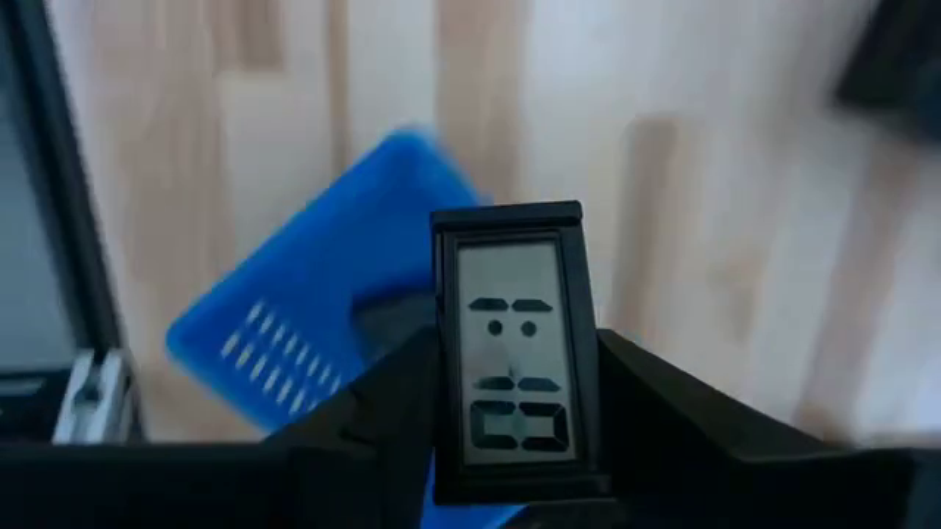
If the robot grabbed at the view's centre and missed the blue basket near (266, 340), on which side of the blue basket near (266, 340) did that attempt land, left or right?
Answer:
right
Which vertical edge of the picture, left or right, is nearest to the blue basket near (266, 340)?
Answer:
left
